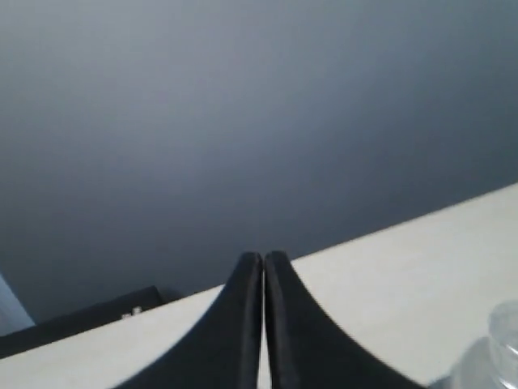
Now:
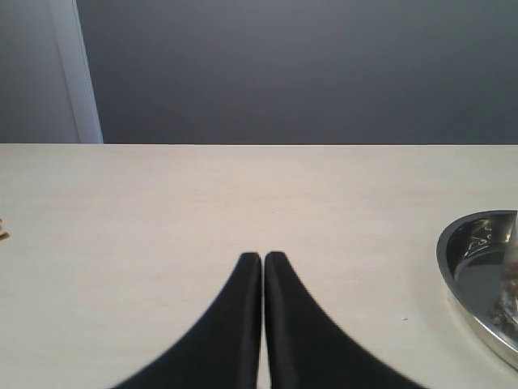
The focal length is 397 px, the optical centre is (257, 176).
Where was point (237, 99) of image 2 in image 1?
[160, 233]
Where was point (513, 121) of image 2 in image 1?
[450, 173]
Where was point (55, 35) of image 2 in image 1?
out of view
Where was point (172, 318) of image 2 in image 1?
out of view
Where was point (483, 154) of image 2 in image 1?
[425, 248]
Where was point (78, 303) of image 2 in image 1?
out of view
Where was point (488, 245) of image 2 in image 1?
out of view
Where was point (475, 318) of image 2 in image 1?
out of view
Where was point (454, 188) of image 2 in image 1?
[402, 320]
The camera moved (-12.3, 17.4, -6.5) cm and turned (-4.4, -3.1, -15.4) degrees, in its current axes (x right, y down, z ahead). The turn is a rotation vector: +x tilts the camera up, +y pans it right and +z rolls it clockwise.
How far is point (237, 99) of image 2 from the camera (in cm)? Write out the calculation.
In image 1: (160, 233)
Lens distortion: small
Without the rotation = (160, 233) rotated by (4.4, 3.1, 15.4) degrees = (175, 178)
Disparity in y = 178 - 99 = 79 px
Pixels from centre = 178 - 176 = 2 px
Depth = (focal length × move down - pixels from centre × move ahead) / disparity = (397 × 17.4 - 2 × (-6.5)) / 79 = (6907.8 - (-13)) / 79 = 6920.8 / 79 = 87.6 cm
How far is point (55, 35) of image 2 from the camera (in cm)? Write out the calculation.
In image 1: out of view, so can't triangulate
Depth by eye ≈ 76.8 cm
